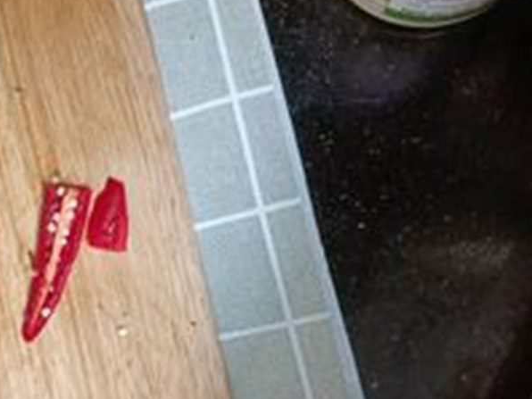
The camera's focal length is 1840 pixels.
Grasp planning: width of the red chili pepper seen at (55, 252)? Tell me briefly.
I'd say 2.1 centimeters.

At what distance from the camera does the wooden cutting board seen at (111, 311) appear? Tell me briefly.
Roughly 96.7 centimeters.

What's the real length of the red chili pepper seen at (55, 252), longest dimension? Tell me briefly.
I'd put the red chili pepper seen at (55, 252) at 8.4 centimeters.

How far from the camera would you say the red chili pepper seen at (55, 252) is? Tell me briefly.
Maybe 96.1 centimeters.

